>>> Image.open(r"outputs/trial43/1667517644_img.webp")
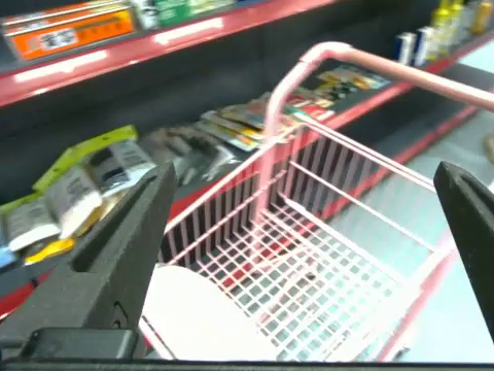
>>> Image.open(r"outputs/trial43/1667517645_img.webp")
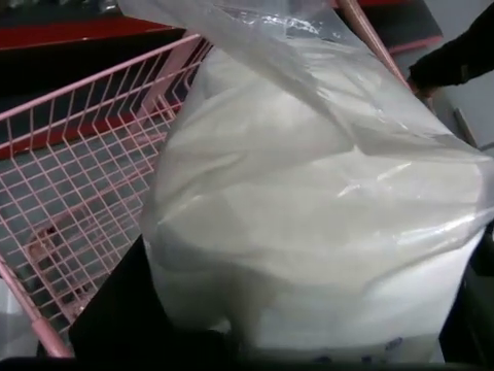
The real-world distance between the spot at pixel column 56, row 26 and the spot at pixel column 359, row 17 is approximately 608 mm.
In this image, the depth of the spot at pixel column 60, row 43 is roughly 741 mm.
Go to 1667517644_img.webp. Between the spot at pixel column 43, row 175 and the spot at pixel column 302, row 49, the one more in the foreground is the spot at pixel column 43, row 175.
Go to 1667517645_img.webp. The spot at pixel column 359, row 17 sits 520 mm from the camera.
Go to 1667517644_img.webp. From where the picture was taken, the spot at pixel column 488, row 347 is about 1019 mm away.
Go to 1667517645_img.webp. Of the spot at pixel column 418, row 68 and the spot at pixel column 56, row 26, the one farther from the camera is the spot at pixel column 418, row 68.
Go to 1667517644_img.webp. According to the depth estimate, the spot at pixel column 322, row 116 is 1131 mm from the camera.
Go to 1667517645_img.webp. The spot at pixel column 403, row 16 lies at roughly 1832 mm from the camera.
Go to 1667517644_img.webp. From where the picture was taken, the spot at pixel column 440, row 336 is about 1063 mm away.
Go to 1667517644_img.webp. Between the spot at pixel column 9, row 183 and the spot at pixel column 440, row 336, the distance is 1383 mm.
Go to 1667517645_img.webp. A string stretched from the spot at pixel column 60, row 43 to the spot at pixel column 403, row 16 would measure 1805 mm.
